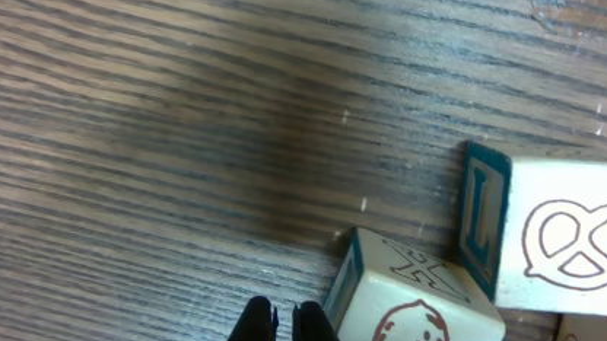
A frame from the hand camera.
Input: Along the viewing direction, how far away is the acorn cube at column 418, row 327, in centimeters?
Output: 9.2 centimeters
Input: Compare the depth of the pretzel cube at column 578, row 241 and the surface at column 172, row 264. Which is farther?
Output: the surface at column 172, row 264
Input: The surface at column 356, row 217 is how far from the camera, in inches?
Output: 4.8 inches
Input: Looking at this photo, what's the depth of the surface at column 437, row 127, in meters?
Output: 0.116 meters
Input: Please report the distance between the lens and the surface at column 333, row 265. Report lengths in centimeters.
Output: 12.4 centimeters
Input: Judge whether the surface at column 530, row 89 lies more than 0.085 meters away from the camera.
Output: yes
